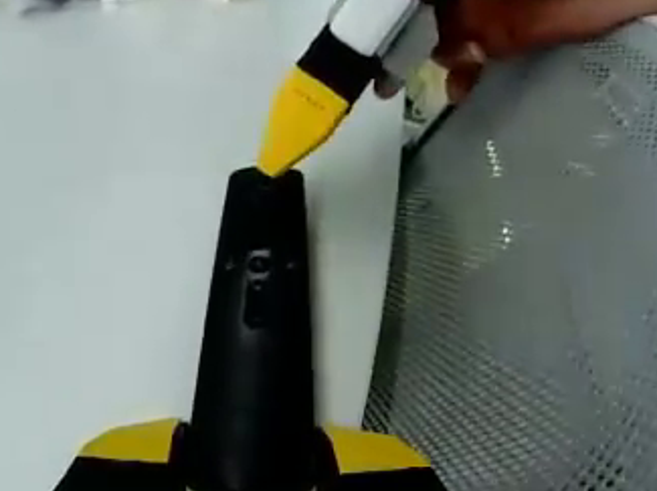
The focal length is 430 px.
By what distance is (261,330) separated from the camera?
13.8 cm

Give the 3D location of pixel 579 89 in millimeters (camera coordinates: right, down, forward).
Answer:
(122, -69, 168)

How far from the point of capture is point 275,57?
351 mm

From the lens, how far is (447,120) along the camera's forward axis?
0.25 m

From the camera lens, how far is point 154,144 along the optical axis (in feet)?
0.74

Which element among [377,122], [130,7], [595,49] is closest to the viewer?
[595,49]

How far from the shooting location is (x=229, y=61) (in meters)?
0.33

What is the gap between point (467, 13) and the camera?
16.6 centimetres

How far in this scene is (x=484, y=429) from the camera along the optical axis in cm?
14.2

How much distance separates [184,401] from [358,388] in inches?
2.40

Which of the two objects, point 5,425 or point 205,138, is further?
point 205,138

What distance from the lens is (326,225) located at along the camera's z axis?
0.21 metres

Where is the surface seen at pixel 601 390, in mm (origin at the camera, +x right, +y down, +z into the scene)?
(93, 49, 116)

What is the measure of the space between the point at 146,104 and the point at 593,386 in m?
0.29

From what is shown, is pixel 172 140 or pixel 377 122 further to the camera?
pixel 377 122

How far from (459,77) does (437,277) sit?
0.318ft

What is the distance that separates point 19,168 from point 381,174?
8.22 inches

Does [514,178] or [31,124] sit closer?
[514,178]

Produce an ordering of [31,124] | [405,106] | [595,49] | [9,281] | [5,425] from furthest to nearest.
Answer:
1. [405,106]
2. [31,124]
3. [595,49]
4. [9,281]
5. [5,425]

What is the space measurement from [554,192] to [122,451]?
18.2 cm

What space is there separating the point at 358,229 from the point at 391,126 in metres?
0.12

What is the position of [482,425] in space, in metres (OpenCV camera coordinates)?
(0.060, 0.068, 0.144)

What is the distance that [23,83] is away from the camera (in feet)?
0.83
